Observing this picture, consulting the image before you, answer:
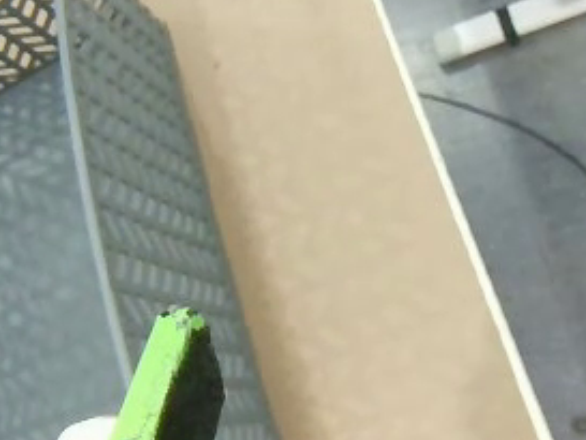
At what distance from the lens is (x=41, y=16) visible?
426mm

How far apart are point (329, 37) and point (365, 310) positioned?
0.14 meters

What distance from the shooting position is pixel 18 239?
0.46 m

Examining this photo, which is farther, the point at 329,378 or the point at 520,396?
the point at 329,378

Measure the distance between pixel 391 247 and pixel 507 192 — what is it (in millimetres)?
938

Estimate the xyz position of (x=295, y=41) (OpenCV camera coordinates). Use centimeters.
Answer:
(0.0, -9.4, 41.1)

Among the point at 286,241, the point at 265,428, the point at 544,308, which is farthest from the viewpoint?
the point at 544,308

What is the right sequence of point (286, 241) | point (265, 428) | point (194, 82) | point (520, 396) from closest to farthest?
point (520, 396)
point (265, 428)
point (286, 241)
point (194, 82)

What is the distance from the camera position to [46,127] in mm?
463

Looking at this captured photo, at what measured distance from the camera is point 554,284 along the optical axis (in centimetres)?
119.6

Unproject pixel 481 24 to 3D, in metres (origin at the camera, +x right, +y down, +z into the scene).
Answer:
(0.324, -0.340, 1.303)

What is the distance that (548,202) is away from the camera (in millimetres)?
1223

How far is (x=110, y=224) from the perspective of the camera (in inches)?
11.48

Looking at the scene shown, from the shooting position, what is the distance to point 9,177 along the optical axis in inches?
18.43

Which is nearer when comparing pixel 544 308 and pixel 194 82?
pixel 194 82

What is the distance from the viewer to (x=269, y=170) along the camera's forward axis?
40.1 centimetres

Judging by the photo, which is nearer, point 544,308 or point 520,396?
point 520,396

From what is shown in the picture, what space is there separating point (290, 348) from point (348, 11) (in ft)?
0.58

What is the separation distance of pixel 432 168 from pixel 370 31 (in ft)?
0.27

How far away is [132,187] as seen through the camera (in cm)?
32.4

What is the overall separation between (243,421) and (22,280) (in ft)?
0.60

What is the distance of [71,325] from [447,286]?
0.21m

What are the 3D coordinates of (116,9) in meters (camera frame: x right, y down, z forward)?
(-0.090, -0.101, 0.372)
